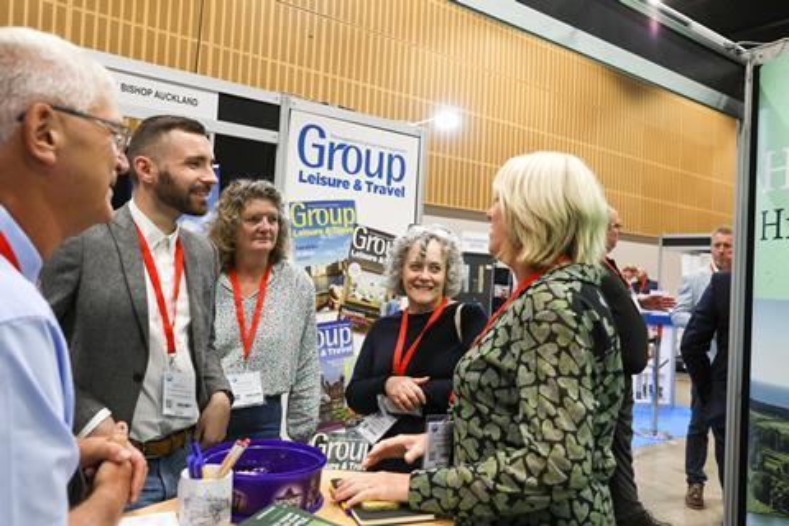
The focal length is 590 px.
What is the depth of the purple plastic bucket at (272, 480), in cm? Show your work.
Edges: (206, 463), (320, 450)
True span across the view ≈ 24.0 cm
Apparent span = √((320 - 206)² + (463 - 450)²) = 115 px
Depth = focal length · true span / apparent span = 590 · 24.0 / 115 = 123.1 cm
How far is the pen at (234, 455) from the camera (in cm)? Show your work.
Edges: (245, 438), (218, 477)
True span across the view ≈ 9.1 cm
Apparent span = √((245 - 218)² + (477 - 438)²) = 47 px
Depth = focal length · true span / apparent span = 590 · 9.1 / 47 = 114.2 cm
